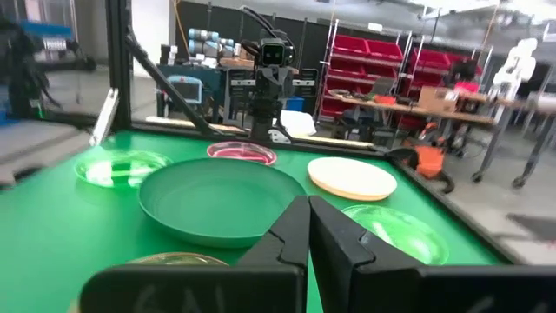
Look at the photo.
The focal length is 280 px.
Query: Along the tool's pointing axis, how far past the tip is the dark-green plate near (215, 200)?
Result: 30.2 cm.
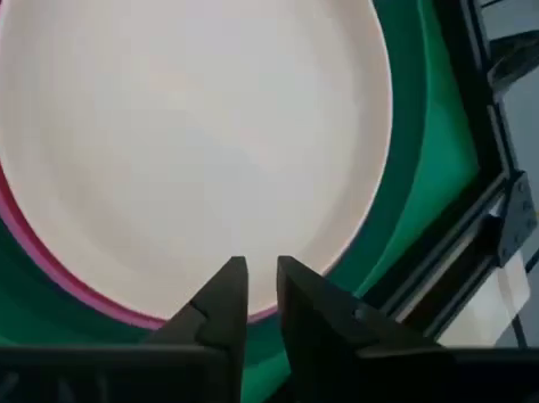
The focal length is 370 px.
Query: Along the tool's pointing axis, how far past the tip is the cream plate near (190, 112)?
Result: 6.5 cm.
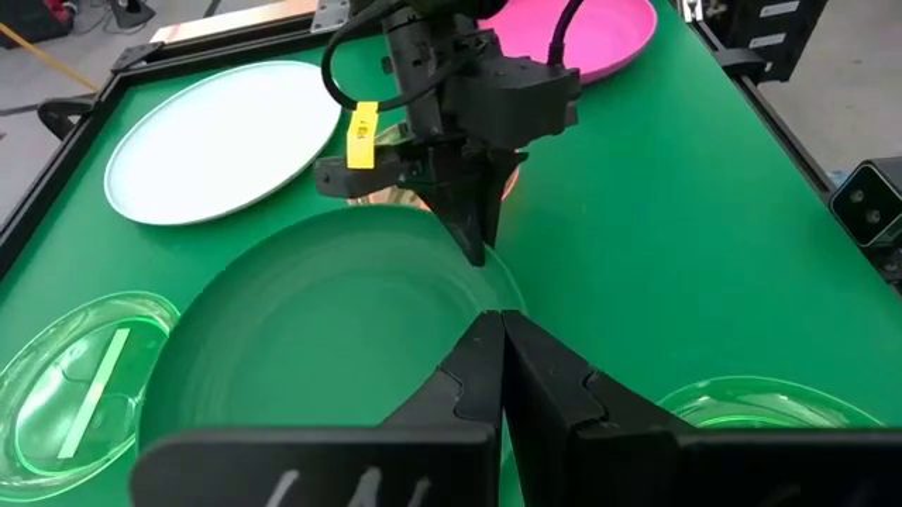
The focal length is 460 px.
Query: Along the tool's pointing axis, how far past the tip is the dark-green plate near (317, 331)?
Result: 19.4 cm.
